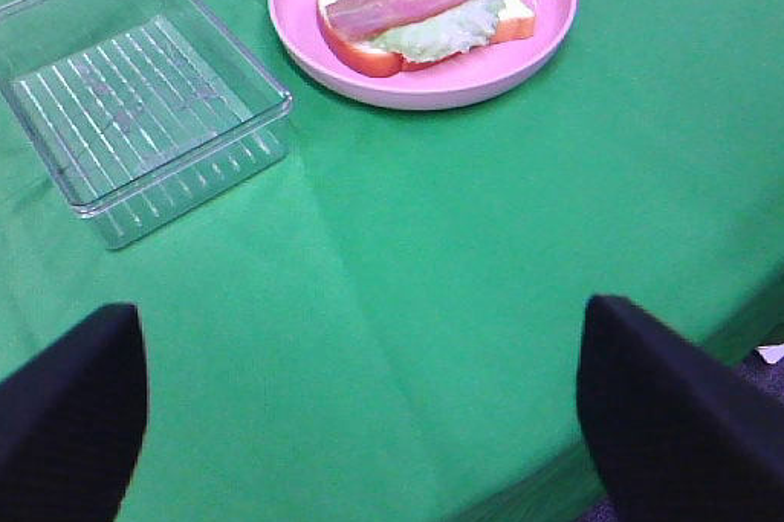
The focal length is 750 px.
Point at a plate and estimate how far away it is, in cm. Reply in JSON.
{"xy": [472, 77], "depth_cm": 49.9}
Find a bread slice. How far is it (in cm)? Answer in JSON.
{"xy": [367, 58], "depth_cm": 49.7}
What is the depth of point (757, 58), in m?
0.510
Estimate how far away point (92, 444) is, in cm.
9.8
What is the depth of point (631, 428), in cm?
10.2
